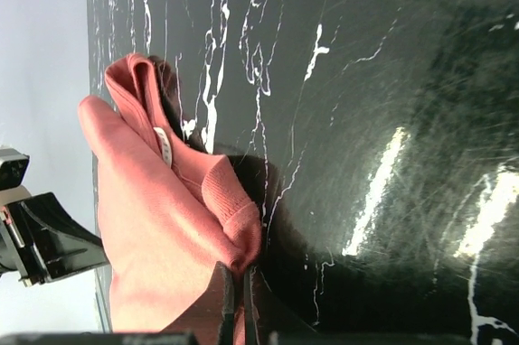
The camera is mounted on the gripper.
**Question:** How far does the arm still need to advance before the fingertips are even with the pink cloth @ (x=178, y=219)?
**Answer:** 3.0 cm

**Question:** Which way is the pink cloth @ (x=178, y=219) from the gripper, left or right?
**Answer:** Left

